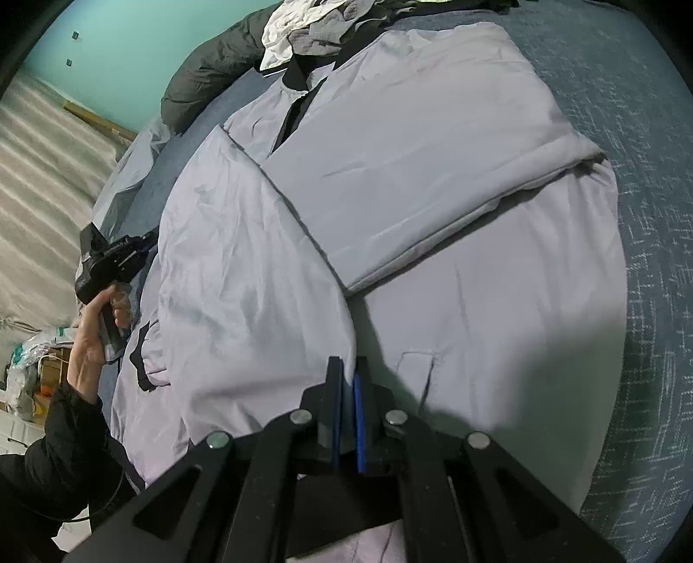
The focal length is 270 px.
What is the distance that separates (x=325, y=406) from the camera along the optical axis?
0.086 metres

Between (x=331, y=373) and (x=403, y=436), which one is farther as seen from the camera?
(x=331, y=373)

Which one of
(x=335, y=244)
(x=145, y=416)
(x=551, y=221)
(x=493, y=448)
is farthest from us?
(x=145, y=416)

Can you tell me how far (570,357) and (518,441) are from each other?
0.037 metres

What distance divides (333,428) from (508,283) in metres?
0.088

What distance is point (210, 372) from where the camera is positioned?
14.4 centimetres

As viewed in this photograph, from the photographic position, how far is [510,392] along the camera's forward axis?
83 mm

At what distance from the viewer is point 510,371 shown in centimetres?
8.4

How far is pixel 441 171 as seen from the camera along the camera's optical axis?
0.124m

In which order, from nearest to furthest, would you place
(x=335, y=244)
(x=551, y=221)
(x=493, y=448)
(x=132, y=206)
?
(x=493, y=448)
(x=551, y=221)
(x=335, y=244)
(x=132, y=206)

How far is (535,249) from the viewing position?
95mm

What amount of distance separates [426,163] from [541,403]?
131mm

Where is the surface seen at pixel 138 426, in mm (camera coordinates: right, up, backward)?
(-253, -156, -218)

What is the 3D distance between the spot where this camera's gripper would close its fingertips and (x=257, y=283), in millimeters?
84

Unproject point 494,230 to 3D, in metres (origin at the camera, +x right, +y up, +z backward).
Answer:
(0.067, 0.031, -0.107)

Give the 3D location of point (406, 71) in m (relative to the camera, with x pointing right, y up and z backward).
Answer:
(0.051, 0.198, -0.167)

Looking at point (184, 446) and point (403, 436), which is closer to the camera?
point (403, 436)

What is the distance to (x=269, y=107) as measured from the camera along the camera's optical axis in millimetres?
285

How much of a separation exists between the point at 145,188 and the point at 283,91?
31.84 inches

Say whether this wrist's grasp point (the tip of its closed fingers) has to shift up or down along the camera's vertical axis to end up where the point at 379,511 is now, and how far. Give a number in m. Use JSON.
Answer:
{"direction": "down", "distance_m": 0.052}

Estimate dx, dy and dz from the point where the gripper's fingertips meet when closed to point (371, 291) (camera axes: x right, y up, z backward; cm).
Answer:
(1.0, 3.9, -0.3)

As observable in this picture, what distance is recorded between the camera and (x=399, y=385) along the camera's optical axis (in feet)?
0.355

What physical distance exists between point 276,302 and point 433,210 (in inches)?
3.94

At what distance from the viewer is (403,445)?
67mm

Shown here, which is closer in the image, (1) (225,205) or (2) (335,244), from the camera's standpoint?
(2) (335,244)

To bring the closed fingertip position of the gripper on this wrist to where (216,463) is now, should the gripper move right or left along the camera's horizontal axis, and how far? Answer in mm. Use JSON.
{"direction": "left", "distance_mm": 36}

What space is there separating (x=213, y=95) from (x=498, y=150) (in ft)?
3.250
